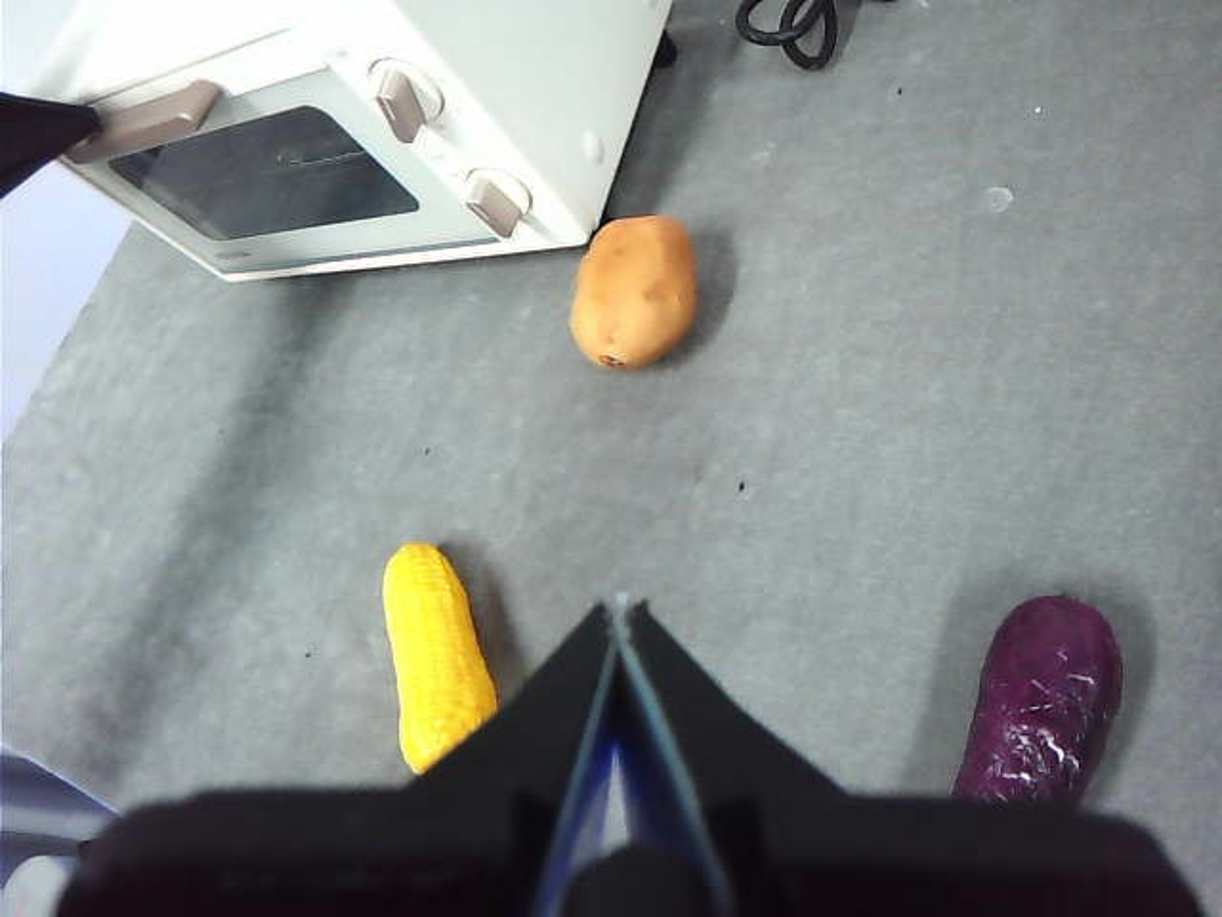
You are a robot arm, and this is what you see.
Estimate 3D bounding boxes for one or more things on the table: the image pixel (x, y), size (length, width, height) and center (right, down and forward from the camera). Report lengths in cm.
1. orange potato: [634, 300], [7.8, 5.3, 5.6], [2.0, -7.9, 45.2] cm

